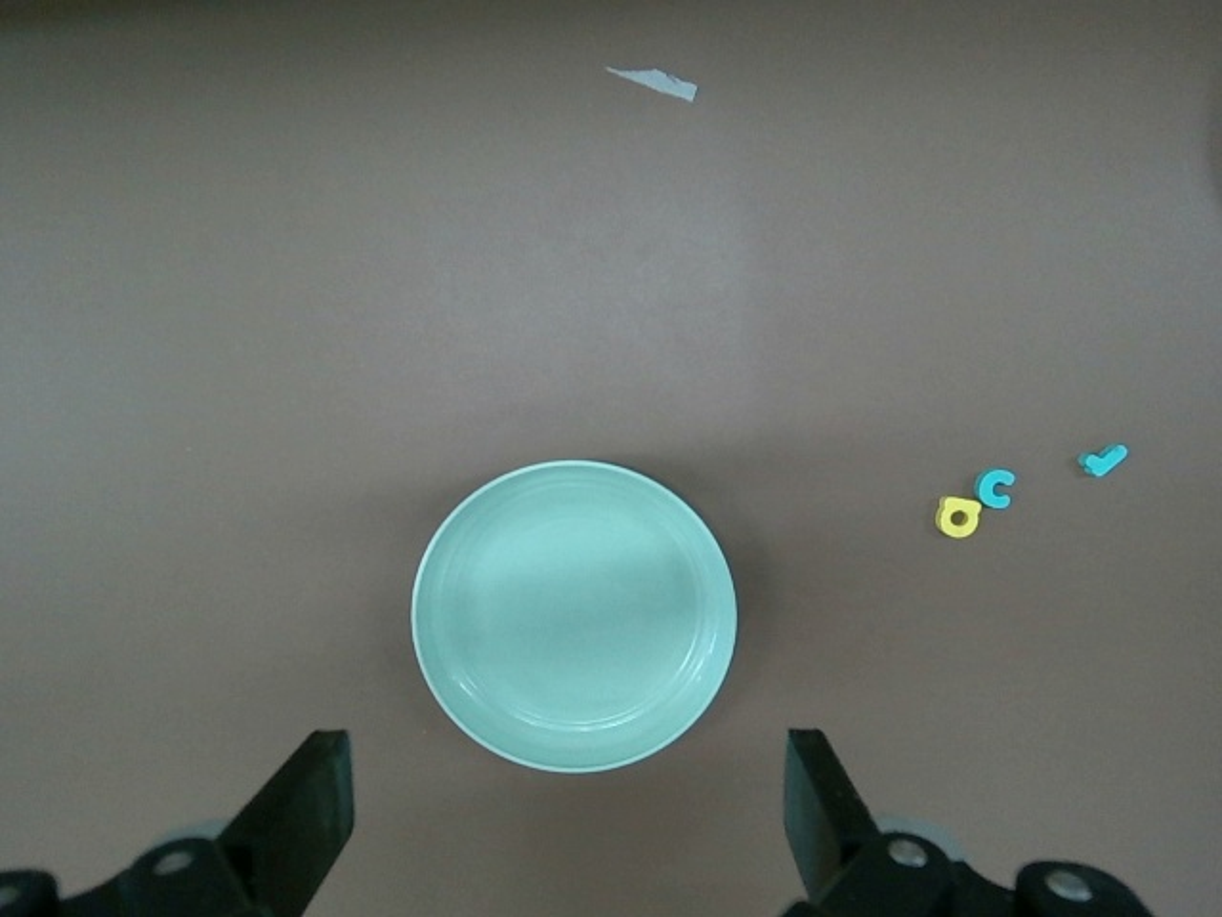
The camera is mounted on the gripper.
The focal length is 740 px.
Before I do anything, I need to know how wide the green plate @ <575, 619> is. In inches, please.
Something like 7.7 inches.

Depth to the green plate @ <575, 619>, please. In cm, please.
Around 47.1 centimetres.

